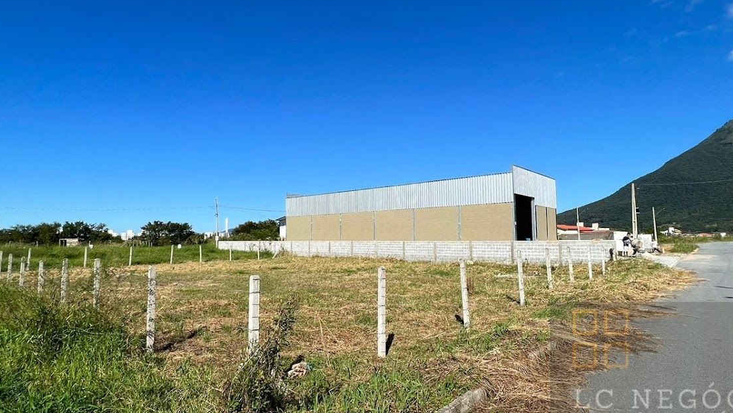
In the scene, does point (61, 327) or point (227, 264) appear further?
point (227, 264)

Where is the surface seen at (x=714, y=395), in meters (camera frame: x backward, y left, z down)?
(-4.96, -3.58, 1.95)

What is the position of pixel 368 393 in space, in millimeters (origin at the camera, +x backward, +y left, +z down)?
(-4551, -13, 1819)

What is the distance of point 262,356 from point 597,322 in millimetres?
7244

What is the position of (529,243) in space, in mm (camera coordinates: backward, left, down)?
(-26455, -9005, 2091)

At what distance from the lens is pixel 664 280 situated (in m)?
16.3

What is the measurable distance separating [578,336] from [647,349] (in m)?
0.97

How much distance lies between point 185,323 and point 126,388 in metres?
5.57

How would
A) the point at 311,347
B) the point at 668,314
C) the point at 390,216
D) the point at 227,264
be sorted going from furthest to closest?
the point at 390,216 > the point at 227,264 > the point at 668,314 > the point at 311,347

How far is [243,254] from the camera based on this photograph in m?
41.1

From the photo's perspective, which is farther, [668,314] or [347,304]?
[347,304]

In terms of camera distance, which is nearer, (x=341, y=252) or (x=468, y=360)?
(x=468, y=360)

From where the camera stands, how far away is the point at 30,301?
683 centimetres

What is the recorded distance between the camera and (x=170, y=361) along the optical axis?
6393mm

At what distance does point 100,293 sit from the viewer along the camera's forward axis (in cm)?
737

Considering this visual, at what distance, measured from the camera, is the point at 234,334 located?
331 inches

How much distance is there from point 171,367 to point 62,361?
1.24 meters

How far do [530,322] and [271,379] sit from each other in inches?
227

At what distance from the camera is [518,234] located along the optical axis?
37.5 metres

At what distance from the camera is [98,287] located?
7.59 meters

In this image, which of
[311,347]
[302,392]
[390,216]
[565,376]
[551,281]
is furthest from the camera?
[390,216]

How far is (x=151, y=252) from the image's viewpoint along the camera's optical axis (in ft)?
130

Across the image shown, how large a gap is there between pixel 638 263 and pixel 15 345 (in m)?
24.3
